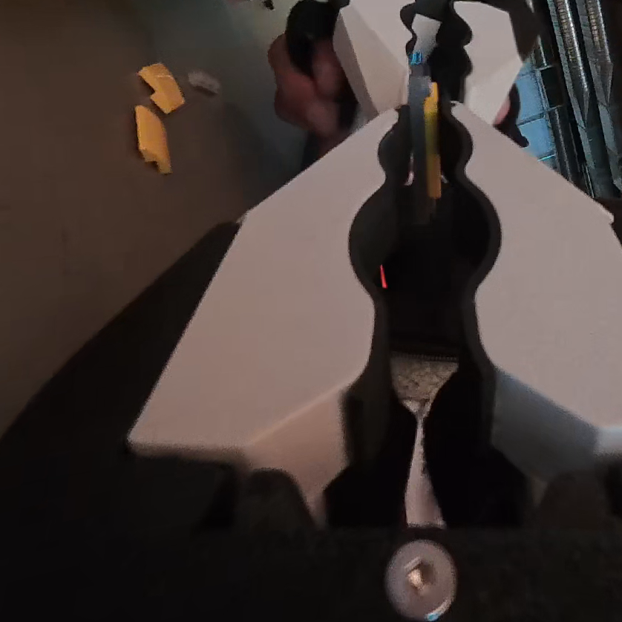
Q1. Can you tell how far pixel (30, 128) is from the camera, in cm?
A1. ~14.5 centimetres

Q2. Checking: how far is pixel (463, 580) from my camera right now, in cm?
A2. ~5.6 centimetres

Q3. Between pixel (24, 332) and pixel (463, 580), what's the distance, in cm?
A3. ~10.2 centimetres

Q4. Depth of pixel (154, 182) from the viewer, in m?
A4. ~0.194 metres

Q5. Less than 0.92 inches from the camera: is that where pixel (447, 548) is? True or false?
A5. false

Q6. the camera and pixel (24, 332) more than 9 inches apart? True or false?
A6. false

